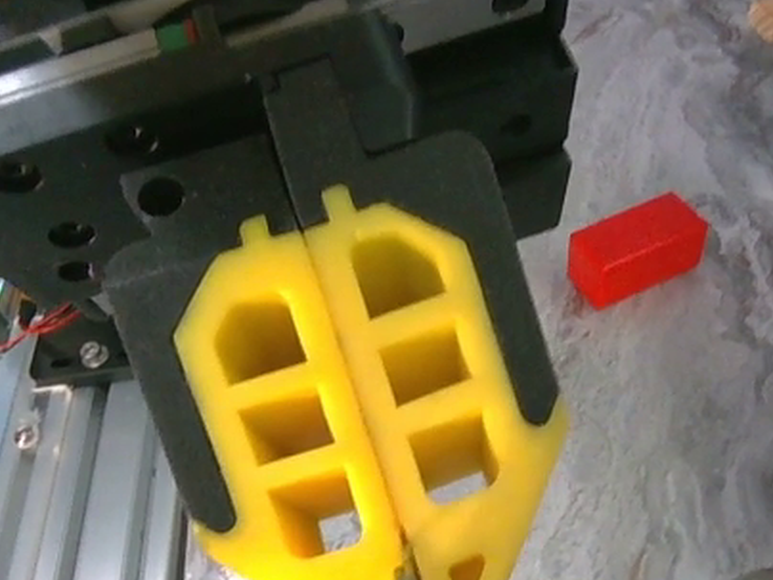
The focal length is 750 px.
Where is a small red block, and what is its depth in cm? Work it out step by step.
Pixel: (643, 245)
Edge pixels: (571, 277), (703, 220)
Size in pixels = √((703 − 571)² + (277 − 220)²) = 144 px
True size ≈ 6.7 cm
Depth = focal length × true size / size in pixels = 750 × 6.7 / 144 = 34.9 cm
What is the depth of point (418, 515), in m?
0.096
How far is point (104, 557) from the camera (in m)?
0.320
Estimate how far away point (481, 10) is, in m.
0.115
